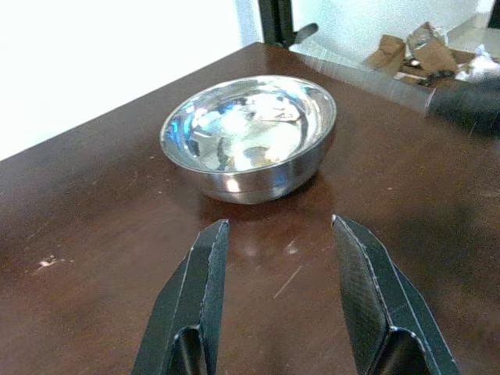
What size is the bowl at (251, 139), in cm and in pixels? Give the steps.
Actual size ≈ 14.7 cm
Endpoints: (168, 158), (334, 122)
Size in pixels = √((334 − 168)² + (158 − 122)²) = 170 px
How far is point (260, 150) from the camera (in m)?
0.325
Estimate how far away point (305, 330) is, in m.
0.206
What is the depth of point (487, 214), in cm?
24.7
